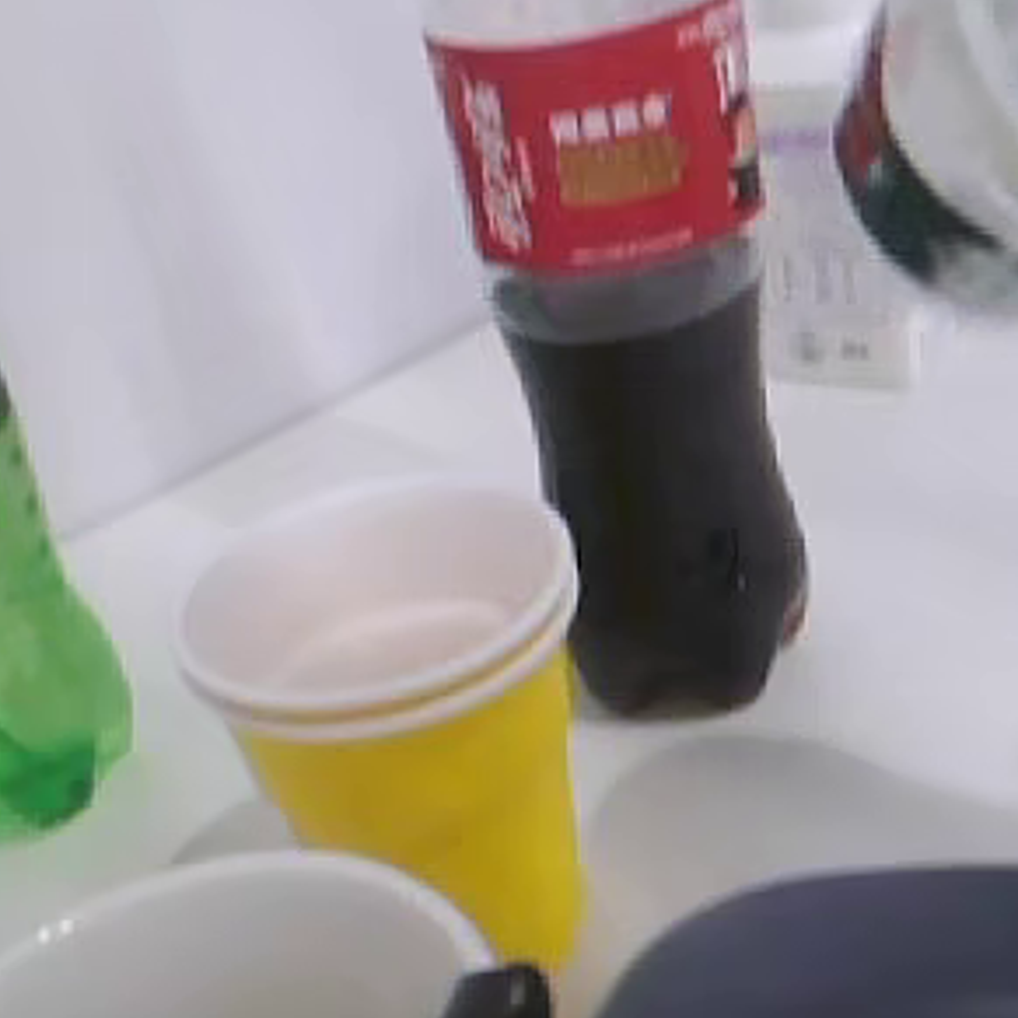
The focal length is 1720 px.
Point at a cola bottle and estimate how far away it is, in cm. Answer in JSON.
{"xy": [585, 22], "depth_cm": 30.9}
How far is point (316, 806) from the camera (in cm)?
28.9
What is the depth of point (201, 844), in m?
0.383
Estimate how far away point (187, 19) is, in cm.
49.6
